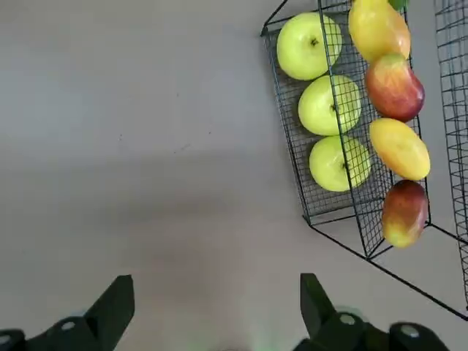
Question: I'm trying to aim at the mangoes — tell me the sideways and up/down shift.
[1] left 23cm / down 7cm [2] right 23cm / down 7cm [3] left 23cm / up 7cm [4] right 23cm / up 7cm
Answer: 4

Question: Is the mangoes beyond where the jaws end up after a 10cm advance along their pointing direction?
[1] Yes [2] No
Answer: 1

